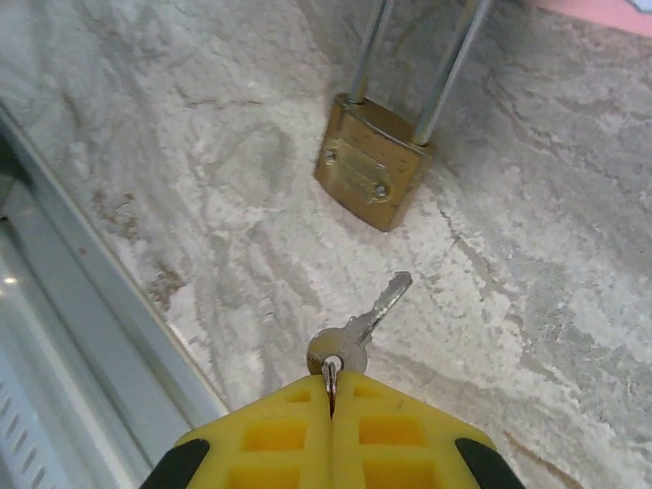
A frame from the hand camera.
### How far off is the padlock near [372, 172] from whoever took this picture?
About 10.1 centimeters.

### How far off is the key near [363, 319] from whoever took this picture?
About 11.7 centimeters.

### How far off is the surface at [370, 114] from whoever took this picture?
About 9.9 centimeters.

